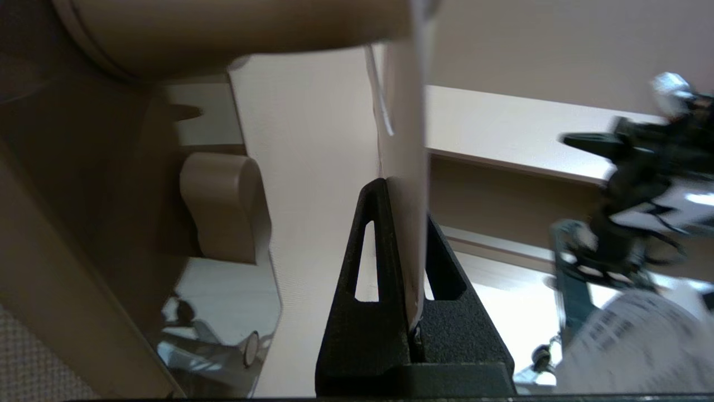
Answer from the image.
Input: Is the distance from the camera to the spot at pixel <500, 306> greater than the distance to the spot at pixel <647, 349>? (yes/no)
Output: Yes.
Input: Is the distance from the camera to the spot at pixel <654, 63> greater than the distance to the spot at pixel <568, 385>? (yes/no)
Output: Yes.
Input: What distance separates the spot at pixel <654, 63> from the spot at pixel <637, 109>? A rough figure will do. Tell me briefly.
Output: Approximately 0.14m.
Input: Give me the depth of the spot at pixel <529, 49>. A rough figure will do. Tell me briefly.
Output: Maybe 1.08m.
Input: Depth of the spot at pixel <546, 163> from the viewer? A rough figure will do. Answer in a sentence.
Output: The depth is 1.00m.
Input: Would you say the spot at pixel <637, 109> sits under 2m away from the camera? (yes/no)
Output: Yes.
